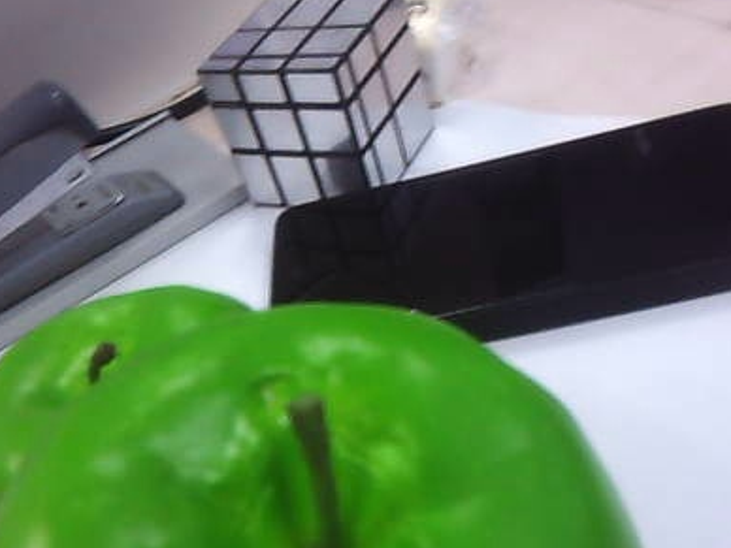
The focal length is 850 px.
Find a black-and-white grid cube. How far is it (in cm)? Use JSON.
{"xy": [315, 89], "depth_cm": 28.4}
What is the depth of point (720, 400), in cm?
22.1
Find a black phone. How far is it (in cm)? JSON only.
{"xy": [684, 206], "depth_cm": 25.9}
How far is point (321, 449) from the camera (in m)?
0.085
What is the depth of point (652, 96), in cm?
32.4
